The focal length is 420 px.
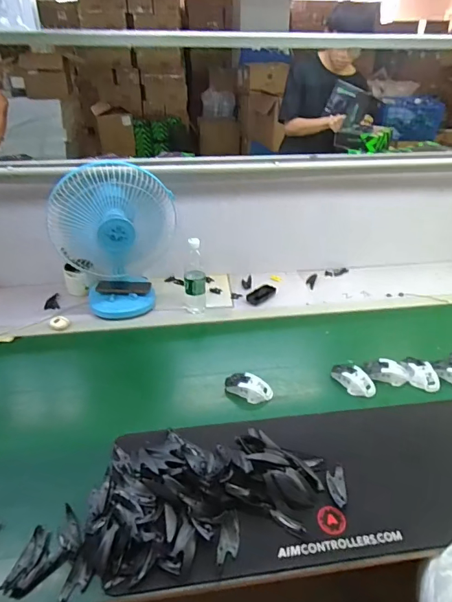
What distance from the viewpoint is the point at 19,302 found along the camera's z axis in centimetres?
134.6

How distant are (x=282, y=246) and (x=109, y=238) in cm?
82.3

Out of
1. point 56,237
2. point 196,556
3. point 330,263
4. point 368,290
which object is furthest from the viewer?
point 330,263

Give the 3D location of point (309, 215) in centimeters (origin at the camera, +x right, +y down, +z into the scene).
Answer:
(33.0, -33.7, 165.2)

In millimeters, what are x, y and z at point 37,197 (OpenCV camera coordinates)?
(-668, -365, 1487)

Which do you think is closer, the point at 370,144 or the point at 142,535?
the point at 142,535

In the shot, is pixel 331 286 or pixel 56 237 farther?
pixel 331 286

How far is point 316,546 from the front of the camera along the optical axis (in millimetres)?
706

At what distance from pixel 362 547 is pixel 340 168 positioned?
45.31 inches

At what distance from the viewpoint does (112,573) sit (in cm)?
65.4

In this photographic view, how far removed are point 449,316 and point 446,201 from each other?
19.95 inches

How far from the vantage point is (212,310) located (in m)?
1.280

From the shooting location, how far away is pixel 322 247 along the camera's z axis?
1.694 m

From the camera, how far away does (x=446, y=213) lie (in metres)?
1.595

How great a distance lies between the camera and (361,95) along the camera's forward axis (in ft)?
5.560

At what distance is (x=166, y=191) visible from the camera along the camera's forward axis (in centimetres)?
112.5

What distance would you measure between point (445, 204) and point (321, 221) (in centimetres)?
45.9

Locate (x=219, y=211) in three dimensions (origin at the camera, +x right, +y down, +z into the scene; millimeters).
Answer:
(-24, -340, 1607)

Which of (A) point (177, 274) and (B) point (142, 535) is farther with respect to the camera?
(A) point (177, 274)

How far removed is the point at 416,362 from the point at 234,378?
0.460 m

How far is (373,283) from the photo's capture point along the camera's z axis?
1465 mm

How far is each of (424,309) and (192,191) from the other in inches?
34.91

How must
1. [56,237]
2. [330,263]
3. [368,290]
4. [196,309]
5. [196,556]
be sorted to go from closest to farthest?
1. [196,556]
2. [56,237]
3. [196,309]
4. [368,290]
5. [330,263]
